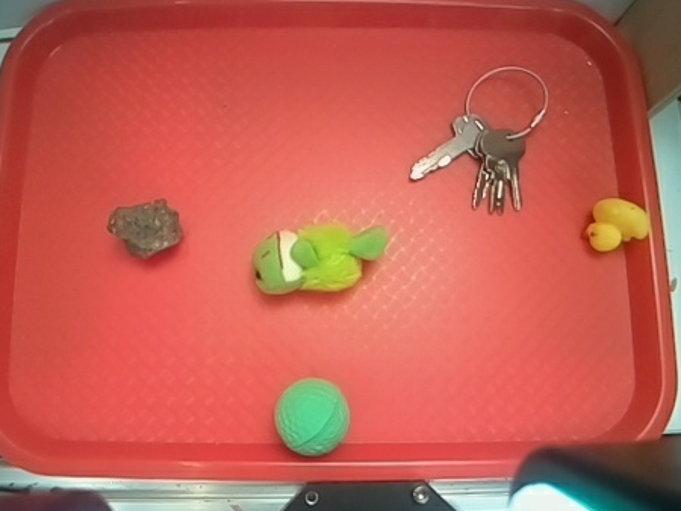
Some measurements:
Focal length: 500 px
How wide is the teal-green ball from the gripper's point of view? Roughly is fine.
4 cm
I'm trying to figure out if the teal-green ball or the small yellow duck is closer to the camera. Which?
the teal-green ball
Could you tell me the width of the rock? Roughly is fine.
4 cm
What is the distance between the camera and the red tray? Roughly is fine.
28 cm
